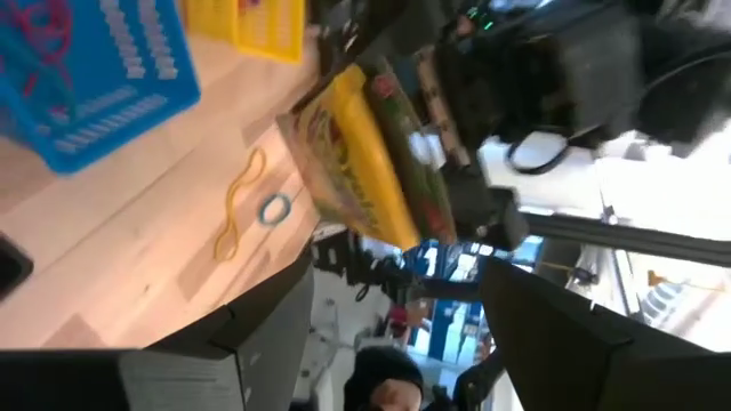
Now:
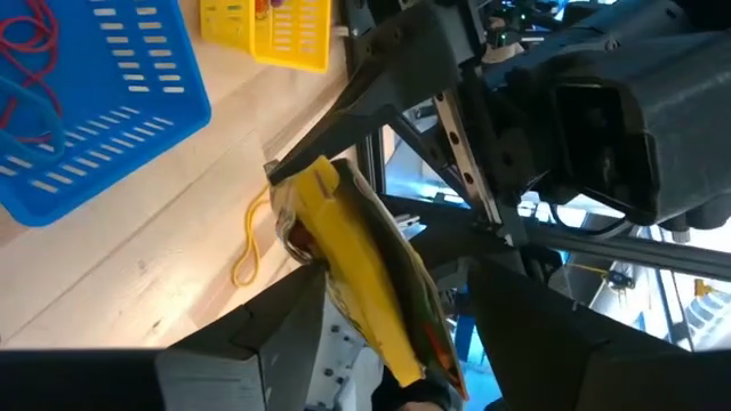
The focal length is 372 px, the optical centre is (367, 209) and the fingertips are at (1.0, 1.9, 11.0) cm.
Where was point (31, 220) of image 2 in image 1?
[61, 167]
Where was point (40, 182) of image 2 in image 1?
[62, 141]
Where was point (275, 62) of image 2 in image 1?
[255, 53]
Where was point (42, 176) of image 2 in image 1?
[64, 136]
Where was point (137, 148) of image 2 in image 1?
[141, 118]
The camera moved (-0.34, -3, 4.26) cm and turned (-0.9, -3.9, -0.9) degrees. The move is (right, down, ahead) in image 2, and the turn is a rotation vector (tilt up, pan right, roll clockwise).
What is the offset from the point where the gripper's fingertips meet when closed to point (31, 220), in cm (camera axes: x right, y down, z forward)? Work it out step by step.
Same point in image 1: (61, 167)
Lens distortion: small
Corrected for the turn = (61, 167) rotated by (0.9, 3.9, 0.9) degrees = (101, 159)
Parallax in x = 101 − 31 = 70 px
Pixels from centre = 101 − 367 = -266 px
Depth = (focal length × move right − pixels from centre × move ahead) ÷ parallax = (372 × (-0.34) − (-266) × 4.26) ÷ 70 = (-126.48 − (-1133.16)) ÷ 70 = 1006.68 ÷ 70 = 14.4 cm
Right of the camera ≈ -13.2 cm
Down from the camera ≈ 0.5 cm
From the fingertips = (right, down, depth) − fingertips = (-13.2, 0.5, 14.4) − (1.0, 1.9, 11.0) = (-14.2, -1.4, 3.4) cm
Between the fingers? no
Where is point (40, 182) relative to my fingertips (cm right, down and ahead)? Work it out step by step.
Same point in image 1: (62, 141)
Lens distortion: small
Corrected for the turn = (62, 141) rotated by (0.9, 3.9, 0.9) degrees = (102, 134)
Parallax in x = 102 − 40 = 62 px
Pixels from centre = 102 − 367 = -265 px
Depth = (focal length × move right − pixels from centre × move ahead) ÷ parallax = (372 × (-0.34) − (-265) × 4.26) ÷ 62 = (-126.48 − (-1128.9)) ÷ 62 = 1002.42 ÷ 62 = 16.2 cm
Right of the camera ≈ -14.5 cm
Down from the camera ≈ -1.2 cm
From the fingertips = (right, down, depth) − fingertips = (-14.5, -1.2, 16.2) − (1.0, 1.9, 11.0) = (-15.5, -3.1, 5.2) cm
Between the fingers? no
